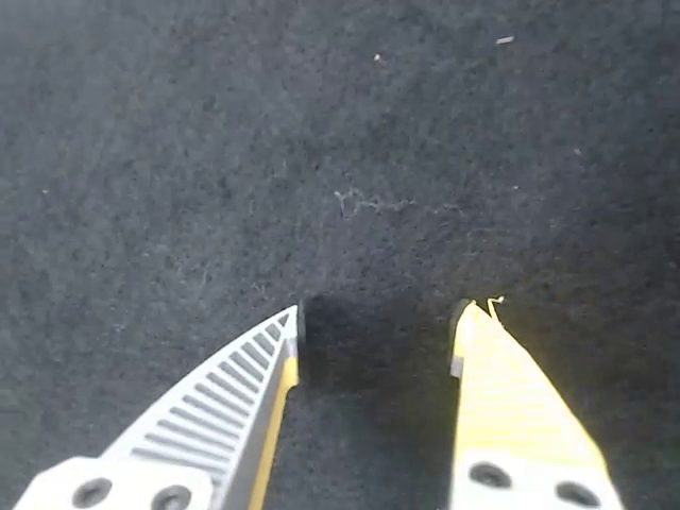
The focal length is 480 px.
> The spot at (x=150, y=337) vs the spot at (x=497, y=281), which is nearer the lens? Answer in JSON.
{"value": "spot at (x=497, y=281)"}
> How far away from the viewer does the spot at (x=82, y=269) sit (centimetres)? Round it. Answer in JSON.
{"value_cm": 15}
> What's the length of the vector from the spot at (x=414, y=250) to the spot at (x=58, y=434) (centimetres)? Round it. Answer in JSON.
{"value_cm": 13}
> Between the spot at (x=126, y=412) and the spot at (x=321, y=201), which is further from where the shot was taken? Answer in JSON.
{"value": "spot at (x=126, y=412)"}
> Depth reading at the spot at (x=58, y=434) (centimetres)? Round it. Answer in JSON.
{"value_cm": 16}
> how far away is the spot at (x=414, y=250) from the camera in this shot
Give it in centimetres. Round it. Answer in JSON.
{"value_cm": 13}
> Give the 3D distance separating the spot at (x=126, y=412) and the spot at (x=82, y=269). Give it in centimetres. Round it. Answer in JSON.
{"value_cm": 5}
